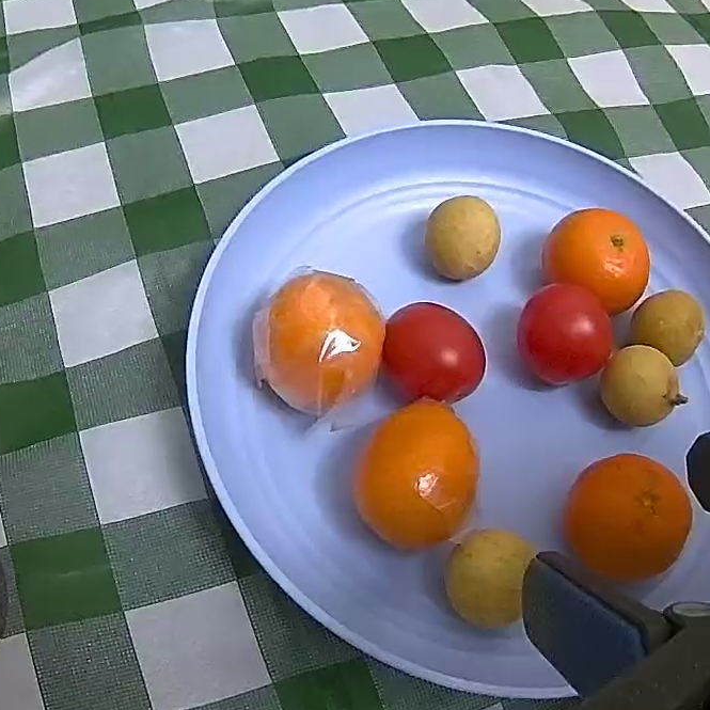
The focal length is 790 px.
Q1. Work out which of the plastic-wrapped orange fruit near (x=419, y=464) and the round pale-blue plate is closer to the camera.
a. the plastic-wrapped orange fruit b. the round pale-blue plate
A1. a. the plastic-wrapped orange fruit

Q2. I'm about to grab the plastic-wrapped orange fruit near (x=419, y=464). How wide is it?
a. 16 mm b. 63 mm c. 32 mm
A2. c. 32 mm

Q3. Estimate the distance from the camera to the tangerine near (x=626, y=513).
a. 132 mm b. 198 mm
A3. b. 198 mm

